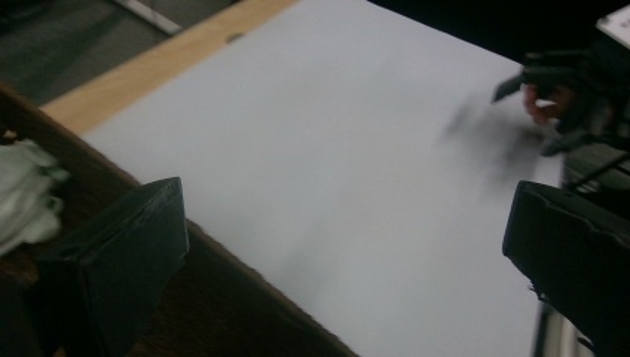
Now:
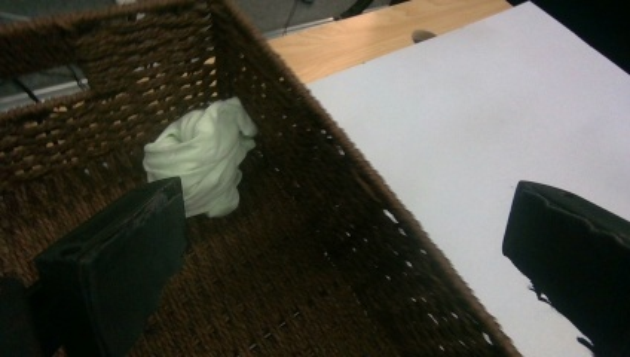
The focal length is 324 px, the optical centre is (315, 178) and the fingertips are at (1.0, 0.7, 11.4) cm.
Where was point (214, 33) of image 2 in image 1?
out of view
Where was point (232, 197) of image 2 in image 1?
[46, 220]
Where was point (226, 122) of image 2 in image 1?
[12, 159]
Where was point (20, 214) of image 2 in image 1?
out of view
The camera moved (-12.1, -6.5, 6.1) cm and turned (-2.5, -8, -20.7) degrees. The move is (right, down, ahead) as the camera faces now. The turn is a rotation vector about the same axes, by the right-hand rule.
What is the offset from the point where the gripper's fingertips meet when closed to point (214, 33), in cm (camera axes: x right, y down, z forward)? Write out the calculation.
In image 1: out of view, so can't triangulate
Estimated depth ≈ 21.9 cm
Right of the camera = (x − centre x) × depth / focal length = (214 − 315) × 21.9 / 324 = -6.8 cm
Down from the camera = (y − centre y) × depth / focal length = (33 − 178) × 21.9 / 324 = -9.8 cm
From the fingertips = (right, down, depth) − fingertips = (-6.8, -9.8, 21.9) − (1.0, 0.7, 11.4) = (-7.8, -10.5, 10.5) cm
Between the fingers? no
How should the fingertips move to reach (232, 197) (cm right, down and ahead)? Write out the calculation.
In image 1: (46, 220)
Lens distortion: small
Corrected for the turn = (46, 220) rotated by (2.5, 8, 20.7) degrees = (118, 122)
Parallax in x = 118 − 232 = -114 px
Pixels from centre = 118 − 315 = -197 px
Depth = (focal length × move right − pixels from centre × move ahead) / parallax = (324 × (-12.1) − (-197) × 6.1) / (-114) = (-3920.4 − (-1201.7)) / (-114) = -2718.7 / (-114) = 23.8 cm
Right of the camera = (x − centre x) × depth / focal length = (232 − 315) × 23.8 / 324 = -6.1 cm
Down from the camera = (y − centre y) × depth / focal length = (197 − 178) × 23.8 / 324 = 1.4 cm
From the fingertips = (right, down, depth) − fingertips = (-6.1, 1.4, 23.8) − (1.0, 0.7, 11.4) = (-7.1, 0.7, 12.4) cm
Between the fingers? no
